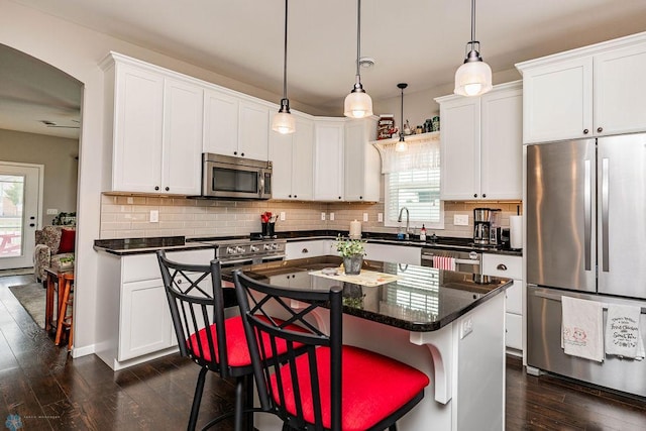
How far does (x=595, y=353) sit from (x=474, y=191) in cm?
170

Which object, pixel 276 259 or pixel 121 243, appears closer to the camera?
pixel 121 243

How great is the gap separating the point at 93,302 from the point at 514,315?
366 centimetres

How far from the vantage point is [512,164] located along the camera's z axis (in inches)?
133

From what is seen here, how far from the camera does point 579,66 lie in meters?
2.78

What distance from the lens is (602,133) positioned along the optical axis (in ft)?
8.77

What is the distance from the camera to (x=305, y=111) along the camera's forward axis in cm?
512

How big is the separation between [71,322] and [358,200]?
3.33 meters

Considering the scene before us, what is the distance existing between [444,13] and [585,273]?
87.8 inches

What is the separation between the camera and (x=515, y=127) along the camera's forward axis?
3338mm

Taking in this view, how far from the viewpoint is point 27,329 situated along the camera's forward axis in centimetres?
359

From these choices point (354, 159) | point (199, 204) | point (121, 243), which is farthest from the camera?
point (354, 159)

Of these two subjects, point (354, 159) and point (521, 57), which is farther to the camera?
point (354, 159)

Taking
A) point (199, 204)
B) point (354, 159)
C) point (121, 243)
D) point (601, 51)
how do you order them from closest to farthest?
point (601, 51) < point (121, 243) < point (199, 204) < point (354, 159)

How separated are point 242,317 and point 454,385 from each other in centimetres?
85

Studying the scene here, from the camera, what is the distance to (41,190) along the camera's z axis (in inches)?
287

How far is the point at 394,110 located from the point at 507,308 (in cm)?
282

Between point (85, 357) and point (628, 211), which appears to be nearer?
point (628, 211)

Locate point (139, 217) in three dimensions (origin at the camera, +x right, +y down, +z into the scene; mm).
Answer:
(-1732, 19, 3359)

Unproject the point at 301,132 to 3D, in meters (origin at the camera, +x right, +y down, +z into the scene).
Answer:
(-0.28, -1.06, 4.55)

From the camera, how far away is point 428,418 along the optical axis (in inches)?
59.0

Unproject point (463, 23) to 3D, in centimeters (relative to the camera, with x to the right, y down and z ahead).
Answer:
(115, -157, 290)

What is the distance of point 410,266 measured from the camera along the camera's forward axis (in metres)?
2.29
